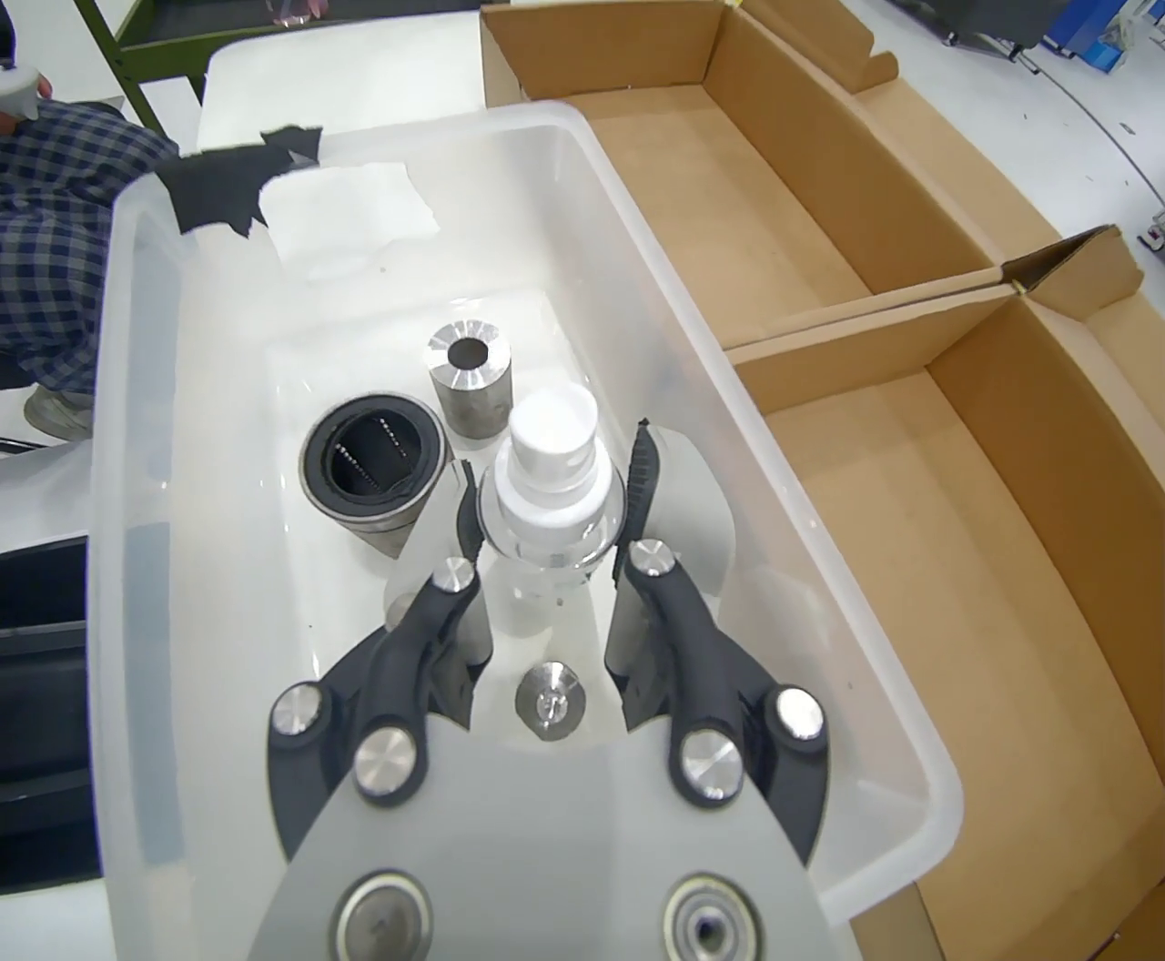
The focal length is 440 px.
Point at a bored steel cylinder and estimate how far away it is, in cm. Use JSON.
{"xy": [471, 378], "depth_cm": 18.8}
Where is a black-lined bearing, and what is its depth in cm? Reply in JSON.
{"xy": [375, 474], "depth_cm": 19.2}
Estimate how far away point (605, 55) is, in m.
0.331
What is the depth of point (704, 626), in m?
0.077
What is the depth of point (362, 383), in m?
0.240
